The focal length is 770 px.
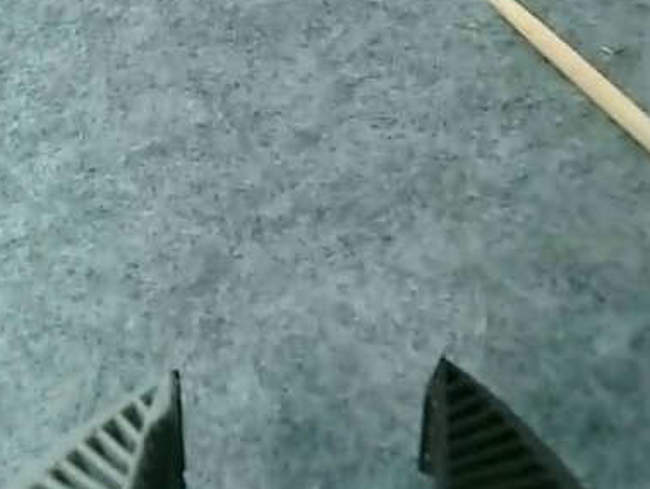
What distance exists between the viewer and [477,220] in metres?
0.170

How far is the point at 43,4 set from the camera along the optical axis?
20.6cm

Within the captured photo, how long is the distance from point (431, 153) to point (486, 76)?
0.024 metres

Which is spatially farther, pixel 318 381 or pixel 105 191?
pixel 105 191

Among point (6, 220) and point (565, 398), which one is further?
point (6, 220)

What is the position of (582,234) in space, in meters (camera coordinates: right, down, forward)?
(0.054, -0.002, 0.167)

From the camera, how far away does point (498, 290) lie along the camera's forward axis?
0.536 feet

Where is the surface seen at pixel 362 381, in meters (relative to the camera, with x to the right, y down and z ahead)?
(0.008, 0.028, 0.157)

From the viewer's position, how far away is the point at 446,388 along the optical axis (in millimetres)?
125

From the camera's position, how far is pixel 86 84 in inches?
7.62

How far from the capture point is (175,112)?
0.617 feet

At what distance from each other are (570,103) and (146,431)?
124 millimetres

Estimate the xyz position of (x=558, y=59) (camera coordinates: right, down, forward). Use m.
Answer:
(0.053, -0.042, 0.184)

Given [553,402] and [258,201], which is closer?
[553,402]

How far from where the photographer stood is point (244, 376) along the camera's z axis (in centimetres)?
15.9

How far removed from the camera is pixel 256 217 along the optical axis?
0.572ft

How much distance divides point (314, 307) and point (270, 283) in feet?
0.037

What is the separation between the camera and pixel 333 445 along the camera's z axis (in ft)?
0.499

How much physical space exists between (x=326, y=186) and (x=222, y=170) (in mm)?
25

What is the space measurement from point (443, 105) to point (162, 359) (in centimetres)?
8.7

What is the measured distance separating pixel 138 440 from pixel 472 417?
49 mm
